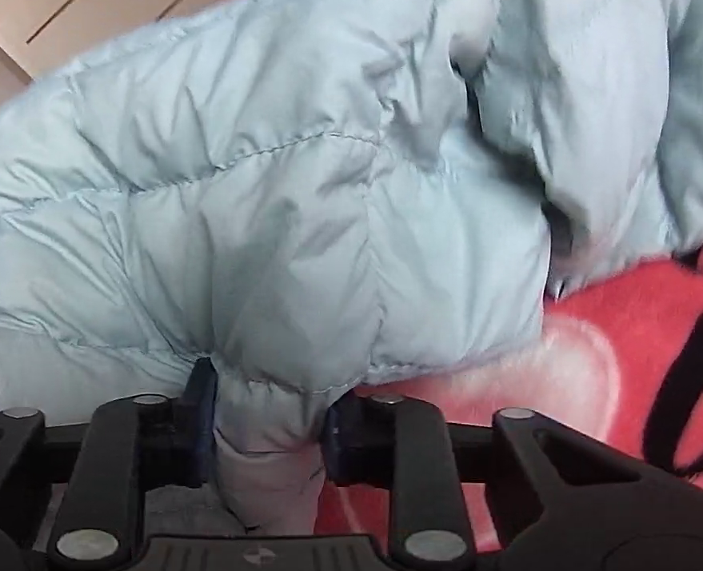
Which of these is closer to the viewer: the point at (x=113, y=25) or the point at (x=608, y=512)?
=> the point at (x=608, y=512)
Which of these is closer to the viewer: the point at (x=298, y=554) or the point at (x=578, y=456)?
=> the point at (x=298, y=554)
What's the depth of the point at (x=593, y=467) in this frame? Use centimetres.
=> roughly 7.8 cm
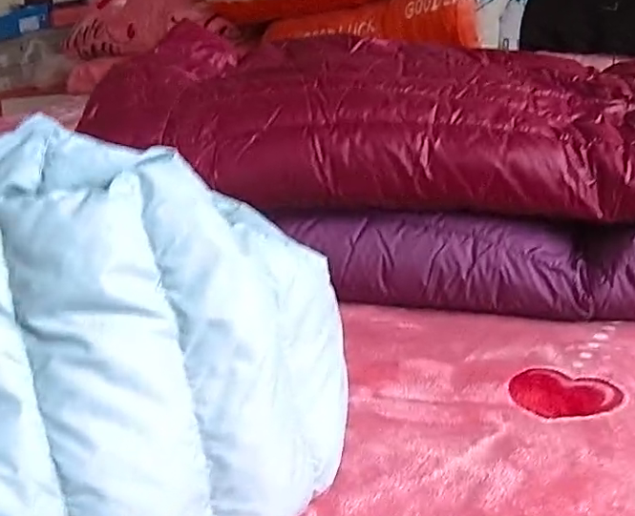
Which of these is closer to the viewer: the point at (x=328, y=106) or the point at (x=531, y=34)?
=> the point at (x=328, y=106)
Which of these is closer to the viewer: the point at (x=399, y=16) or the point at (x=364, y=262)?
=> the point at (x=364, y=262)
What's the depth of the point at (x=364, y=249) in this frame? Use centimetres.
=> roughly 46.9 cm
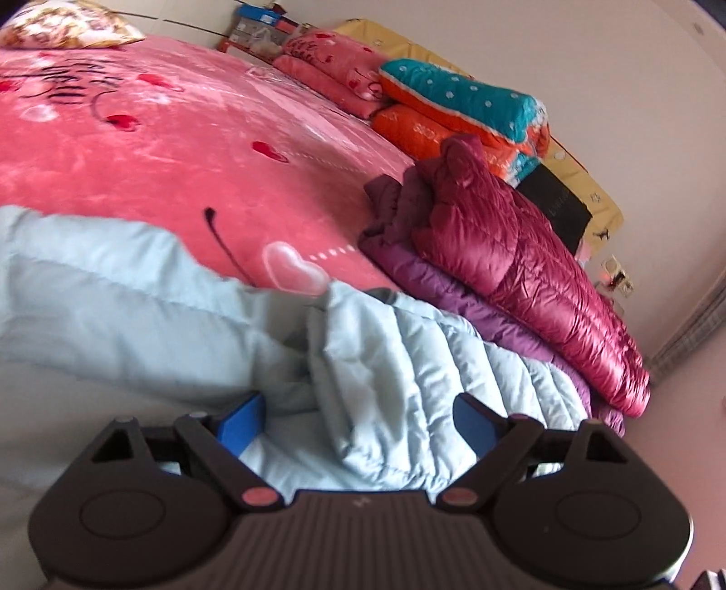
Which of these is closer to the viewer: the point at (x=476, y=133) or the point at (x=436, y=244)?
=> the point at (x=436, y=244)
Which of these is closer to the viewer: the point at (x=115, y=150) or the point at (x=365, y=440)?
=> the point at (x=365, y=440)
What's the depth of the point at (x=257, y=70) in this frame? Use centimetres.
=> roughly 93.9 cm
